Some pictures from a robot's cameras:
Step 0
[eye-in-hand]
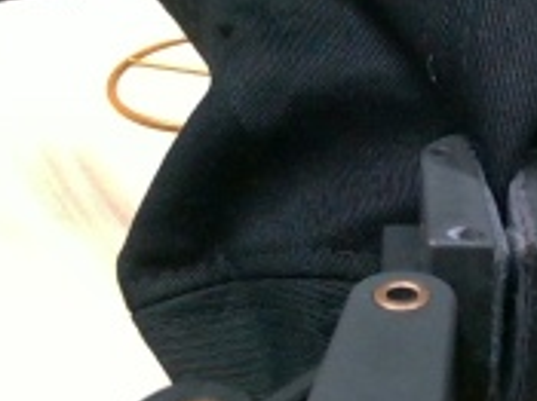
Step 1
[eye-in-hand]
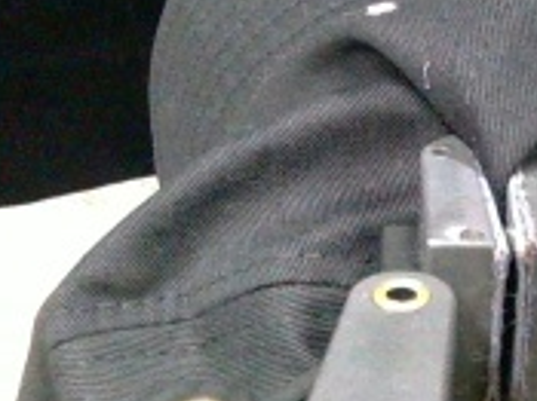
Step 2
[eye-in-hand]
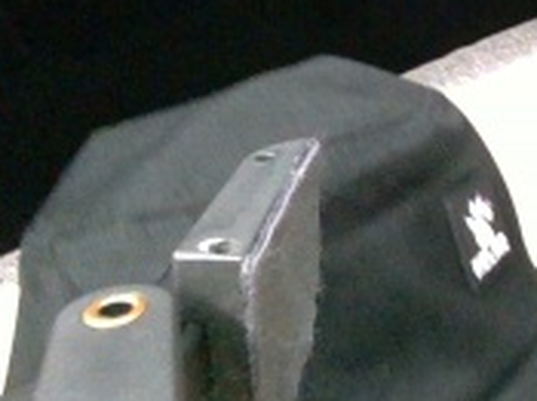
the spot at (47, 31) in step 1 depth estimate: 108 centimetres.
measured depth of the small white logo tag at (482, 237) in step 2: 20 centimetres.
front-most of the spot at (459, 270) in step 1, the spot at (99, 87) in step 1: The spot at (459, 270) in step 1.
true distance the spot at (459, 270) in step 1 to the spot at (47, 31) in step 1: 109 centimetres.
